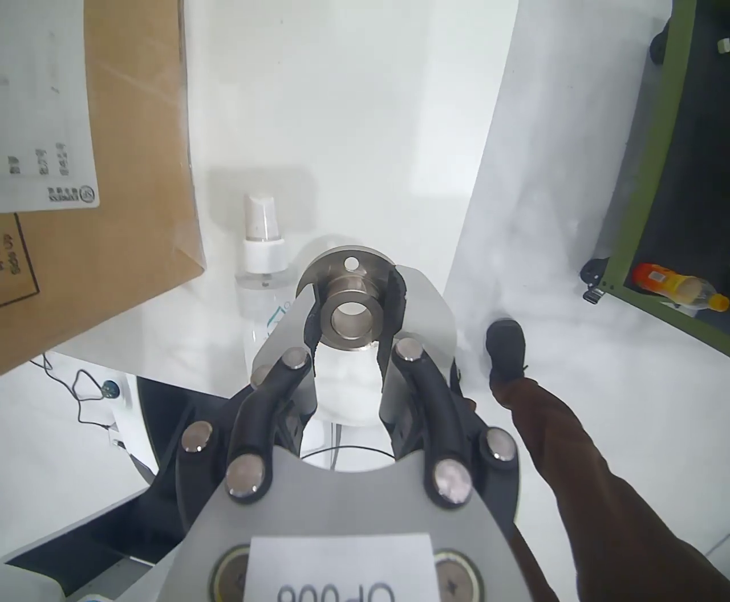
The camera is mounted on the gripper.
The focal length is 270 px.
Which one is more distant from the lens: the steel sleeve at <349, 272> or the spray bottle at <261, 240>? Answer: the spray bottle
